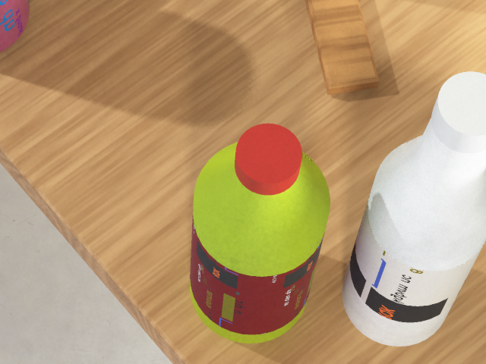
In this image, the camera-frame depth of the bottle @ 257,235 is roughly seventy centimetres.
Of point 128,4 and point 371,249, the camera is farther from point 128,4.
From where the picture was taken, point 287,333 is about eighty-three centimetres away.
